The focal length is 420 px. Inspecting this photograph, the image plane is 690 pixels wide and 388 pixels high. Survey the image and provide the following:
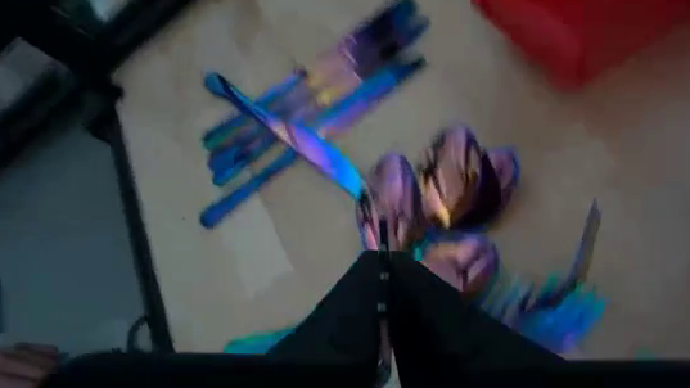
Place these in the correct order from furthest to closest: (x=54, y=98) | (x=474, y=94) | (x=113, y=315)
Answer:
(x=54, y=98)
(x=113, y=315)
(x=474, y=94)

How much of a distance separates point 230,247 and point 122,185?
164 millimetres

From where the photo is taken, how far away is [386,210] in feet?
0.869

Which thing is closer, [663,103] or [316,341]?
[316,341]

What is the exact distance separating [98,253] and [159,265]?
0.288 feet

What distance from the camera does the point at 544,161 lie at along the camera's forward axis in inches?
10.18

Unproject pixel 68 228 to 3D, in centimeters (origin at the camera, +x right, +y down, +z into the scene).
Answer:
(-28.8, 3.6, 42.8)

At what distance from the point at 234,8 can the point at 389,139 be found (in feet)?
0.832

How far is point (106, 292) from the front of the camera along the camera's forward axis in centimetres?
37.1

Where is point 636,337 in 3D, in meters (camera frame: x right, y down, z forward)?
(0.147, 0.072, 0.210)

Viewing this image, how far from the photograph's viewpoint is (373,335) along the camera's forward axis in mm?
63

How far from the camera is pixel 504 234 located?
0.252 m

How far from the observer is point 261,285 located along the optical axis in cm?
30.8

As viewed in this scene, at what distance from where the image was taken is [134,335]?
0.337 metres

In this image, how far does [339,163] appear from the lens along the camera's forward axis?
315mm

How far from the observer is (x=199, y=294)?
0.327m

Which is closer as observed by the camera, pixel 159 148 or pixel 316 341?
pixel 316 341

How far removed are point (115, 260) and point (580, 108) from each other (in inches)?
15.58

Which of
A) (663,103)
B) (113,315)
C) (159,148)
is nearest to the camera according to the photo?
(663,103)

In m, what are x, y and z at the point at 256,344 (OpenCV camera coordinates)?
(-0.062, 0.106, 0.292)

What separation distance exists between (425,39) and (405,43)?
0.054ft

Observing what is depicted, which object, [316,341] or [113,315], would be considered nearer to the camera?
[316,341]
